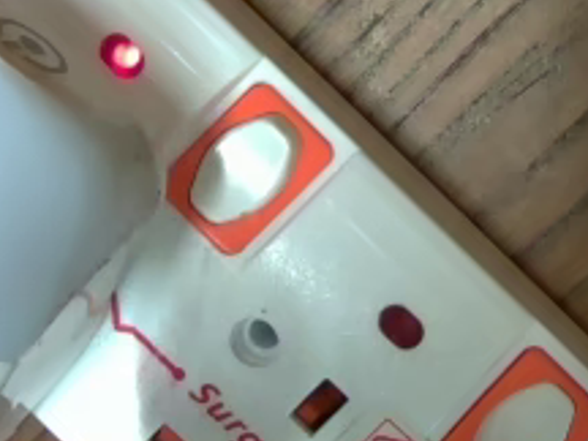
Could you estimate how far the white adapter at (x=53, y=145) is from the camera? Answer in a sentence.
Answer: I'd estimate 101 mm.
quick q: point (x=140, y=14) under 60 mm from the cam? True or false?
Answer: false
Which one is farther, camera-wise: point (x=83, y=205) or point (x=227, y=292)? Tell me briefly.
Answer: Looks like point (x=227, y=292).
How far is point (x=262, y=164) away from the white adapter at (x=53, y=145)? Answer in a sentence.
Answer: I'd say 33 mm.
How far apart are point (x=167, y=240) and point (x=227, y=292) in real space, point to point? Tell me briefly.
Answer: Close to 11 mm.
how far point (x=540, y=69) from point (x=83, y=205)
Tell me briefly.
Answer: Best guess: 72 mm.
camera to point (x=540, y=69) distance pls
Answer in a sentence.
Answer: It's 134 mm away.
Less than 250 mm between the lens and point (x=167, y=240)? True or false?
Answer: true
